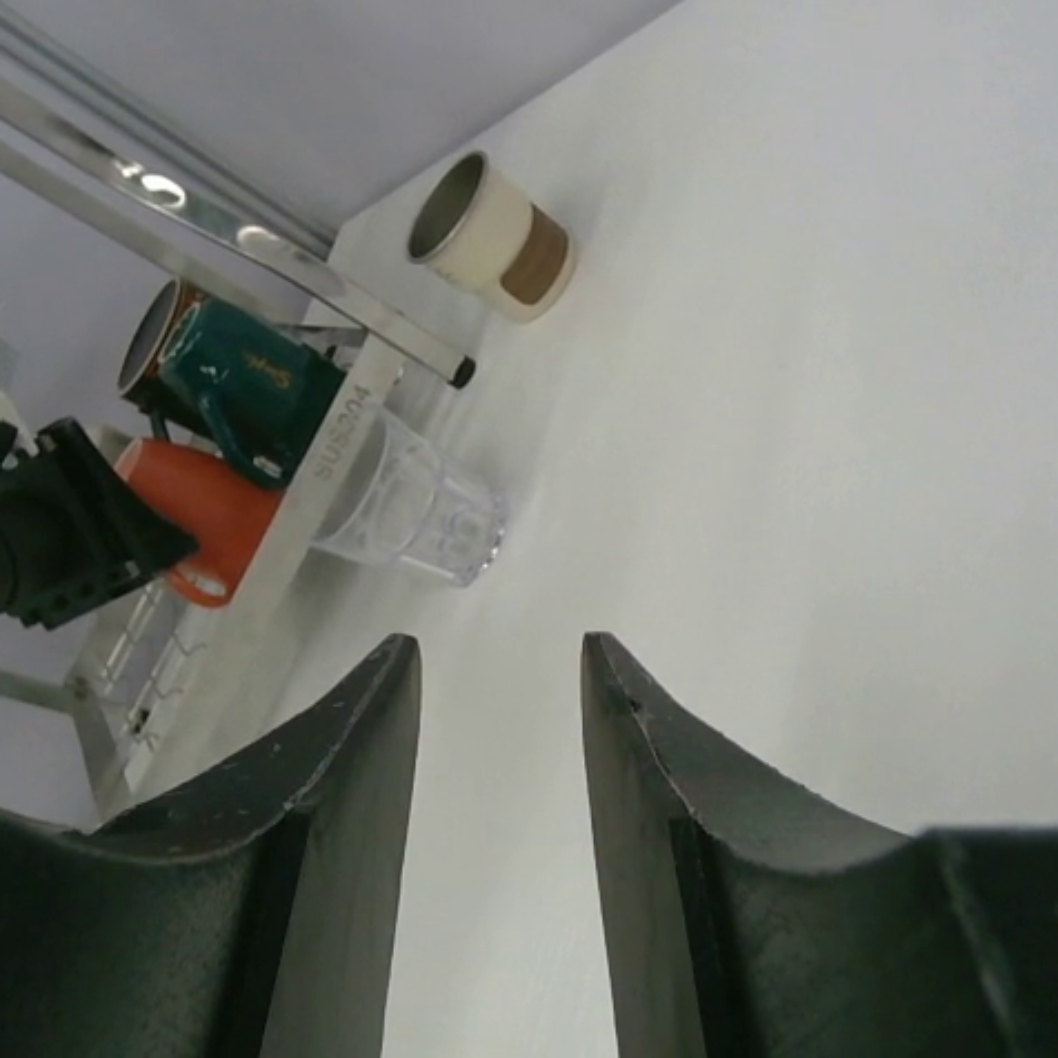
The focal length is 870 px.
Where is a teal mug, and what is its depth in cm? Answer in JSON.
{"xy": [261, 390], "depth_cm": 56.1}
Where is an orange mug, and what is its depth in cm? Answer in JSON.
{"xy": [187, 485], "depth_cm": 56.3}
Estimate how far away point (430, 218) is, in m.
0.56
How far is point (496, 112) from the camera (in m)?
0.74
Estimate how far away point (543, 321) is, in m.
0.55
